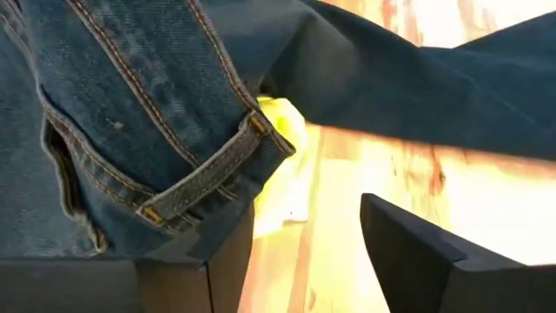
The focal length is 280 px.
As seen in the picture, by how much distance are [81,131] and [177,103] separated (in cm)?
4.4

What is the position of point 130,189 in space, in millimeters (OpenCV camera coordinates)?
(-70, 14, 132)

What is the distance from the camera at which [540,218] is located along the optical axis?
0.256m

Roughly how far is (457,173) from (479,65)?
0.132m

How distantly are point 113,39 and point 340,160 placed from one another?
24.1 centimetres

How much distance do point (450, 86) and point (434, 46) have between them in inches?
3.50

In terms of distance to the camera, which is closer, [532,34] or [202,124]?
[202,124]

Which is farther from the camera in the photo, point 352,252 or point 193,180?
point 352,252

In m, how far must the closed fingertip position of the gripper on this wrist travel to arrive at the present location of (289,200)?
0.183

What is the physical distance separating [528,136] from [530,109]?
0.110 feet

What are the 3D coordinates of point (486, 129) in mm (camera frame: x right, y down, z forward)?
(218, -32, 293)

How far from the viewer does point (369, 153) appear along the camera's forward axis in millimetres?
305

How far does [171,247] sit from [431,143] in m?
0.305

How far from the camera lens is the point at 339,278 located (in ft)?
0.827

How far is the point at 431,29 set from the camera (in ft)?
1.252

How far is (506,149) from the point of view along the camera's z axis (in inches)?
11.20

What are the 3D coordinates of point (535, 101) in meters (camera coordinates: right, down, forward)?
(0.269, -0.061, 0.293)

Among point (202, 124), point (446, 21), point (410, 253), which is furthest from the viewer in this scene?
point (446, 21)

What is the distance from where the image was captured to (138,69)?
0.114 metres

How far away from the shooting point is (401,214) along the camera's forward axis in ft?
0.281

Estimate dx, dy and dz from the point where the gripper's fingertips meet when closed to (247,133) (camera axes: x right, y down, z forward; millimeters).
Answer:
(-25, -31, 18)

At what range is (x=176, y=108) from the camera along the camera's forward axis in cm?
12.3

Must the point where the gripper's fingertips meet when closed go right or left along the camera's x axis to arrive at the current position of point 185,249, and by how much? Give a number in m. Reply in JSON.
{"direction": "left", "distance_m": 0.031}

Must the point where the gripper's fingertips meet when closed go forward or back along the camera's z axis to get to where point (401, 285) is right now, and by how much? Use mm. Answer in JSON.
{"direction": "back", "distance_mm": 35}

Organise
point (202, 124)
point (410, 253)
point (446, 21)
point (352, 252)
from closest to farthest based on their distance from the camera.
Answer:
point (410, 253) → point (202, 124) → point (352, 252) → point (446, 21)

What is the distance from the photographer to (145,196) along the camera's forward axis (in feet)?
0.437

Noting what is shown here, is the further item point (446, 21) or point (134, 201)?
point (446, 21)
